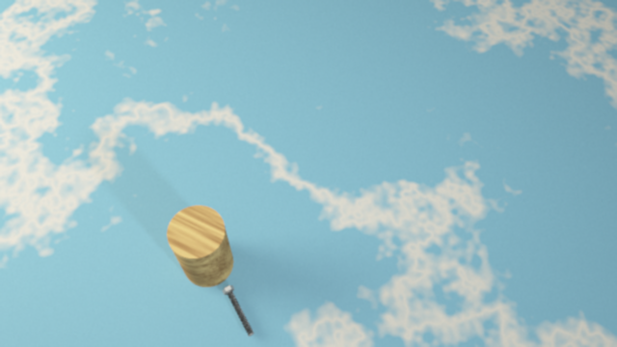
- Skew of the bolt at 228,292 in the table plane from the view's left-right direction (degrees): 60 degrees
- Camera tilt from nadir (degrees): 29 degrees
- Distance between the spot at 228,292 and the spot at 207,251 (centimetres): 4.8 centimeters
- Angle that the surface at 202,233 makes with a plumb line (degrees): 90 degrees
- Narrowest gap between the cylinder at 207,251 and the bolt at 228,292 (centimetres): 0.5 centimeters
